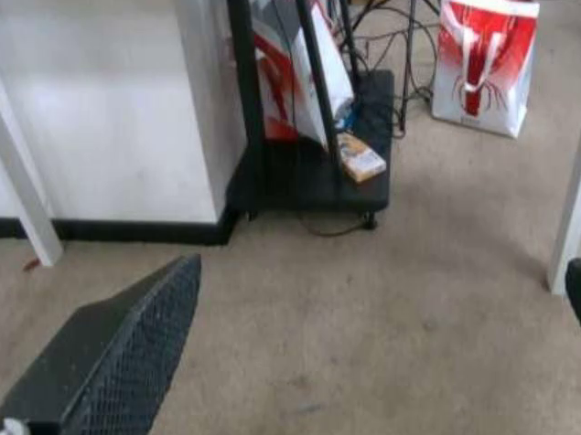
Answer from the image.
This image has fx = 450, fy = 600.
### Camera-to-spot at (424, 388) range?
78.0 centimeters

### How far back from the lens is the spot at (476, 212)?
110.8 centimeters

### What's the depth to the spot at (489, 92)?
131.1 centimeters

### Looking at this photo, what's the depth of the spot at (462, 200)?
115.0 centimeters

### Is it the spot at (376, 28) or the spot at (247, 120) that's farther from the camera?
the spot at (376, 28)

